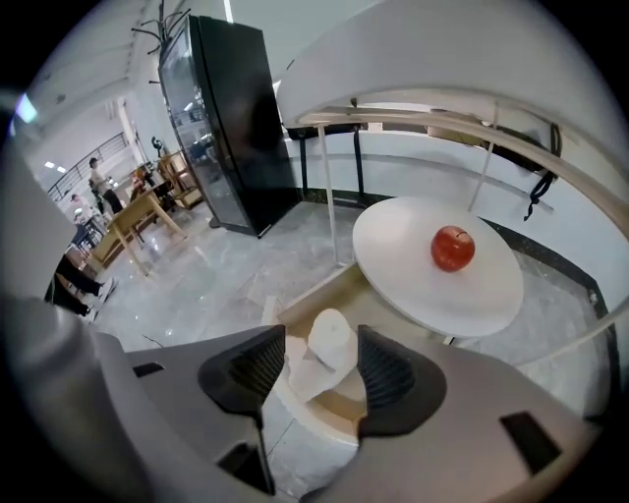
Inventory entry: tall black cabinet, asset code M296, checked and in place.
Compare the depth of pixel (392,139) and the apple at pixel (453,248). Which is farther? pixel (392,139)
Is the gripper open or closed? The gripper is open, with a gap between its two jaws.
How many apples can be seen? Just one
camera to the worktop at pixel (414,286) distance pls roughly 24.1 cm
How far is the apple at pixel (453,248) away from pixel (251,127)? roughly 84.4 cm
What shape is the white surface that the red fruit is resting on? Round
Does the spot at pixel (313,290) fall at a range of less than 50 cm from the camera? (Y/N) Y
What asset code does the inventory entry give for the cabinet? The cabinet's asset code is M296.
